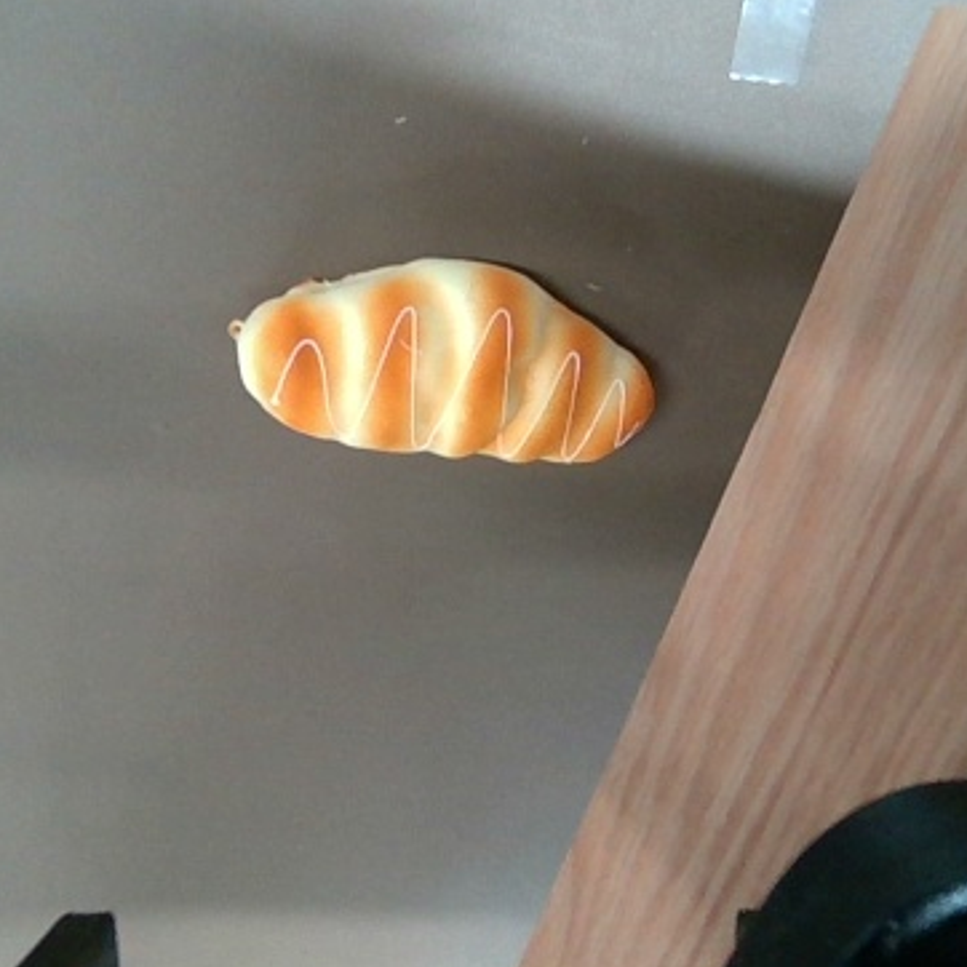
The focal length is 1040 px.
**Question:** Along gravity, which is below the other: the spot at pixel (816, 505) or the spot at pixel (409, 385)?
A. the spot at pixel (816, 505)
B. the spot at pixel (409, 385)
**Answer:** B

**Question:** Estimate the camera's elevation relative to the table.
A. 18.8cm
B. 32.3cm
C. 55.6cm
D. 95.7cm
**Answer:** B

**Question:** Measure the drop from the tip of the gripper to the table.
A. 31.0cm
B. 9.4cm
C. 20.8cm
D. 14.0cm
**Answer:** C

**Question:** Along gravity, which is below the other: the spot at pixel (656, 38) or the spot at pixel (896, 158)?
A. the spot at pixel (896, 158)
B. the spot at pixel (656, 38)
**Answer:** B

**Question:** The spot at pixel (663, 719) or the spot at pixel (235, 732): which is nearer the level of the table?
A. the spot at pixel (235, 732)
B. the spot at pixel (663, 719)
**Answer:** A

